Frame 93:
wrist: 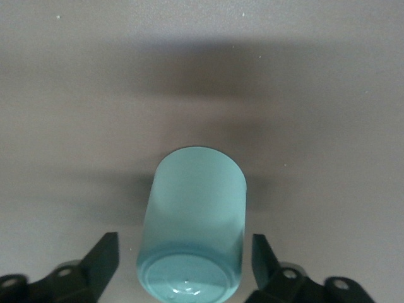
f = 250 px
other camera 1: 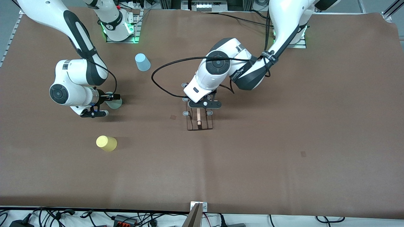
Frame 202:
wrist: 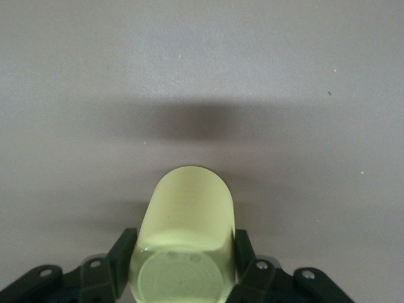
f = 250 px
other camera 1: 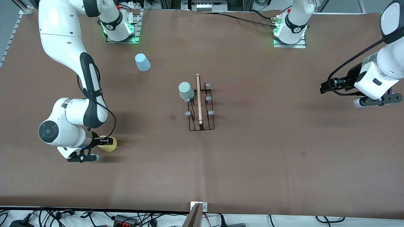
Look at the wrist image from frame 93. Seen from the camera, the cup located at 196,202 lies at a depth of 13.7 cm.
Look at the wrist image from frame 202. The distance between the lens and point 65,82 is 18.6 cm.
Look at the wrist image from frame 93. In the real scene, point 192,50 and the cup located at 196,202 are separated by 9.2 cm, point to point.
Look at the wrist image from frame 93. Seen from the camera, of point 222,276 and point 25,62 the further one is point 25,62.
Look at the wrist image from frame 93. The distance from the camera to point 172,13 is 14.1 cm.
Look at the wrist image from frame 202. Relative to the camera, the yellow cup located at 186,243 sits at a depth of 11.8 cm.
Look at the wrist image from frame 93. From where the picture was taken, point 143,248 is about 12.6 cm away.
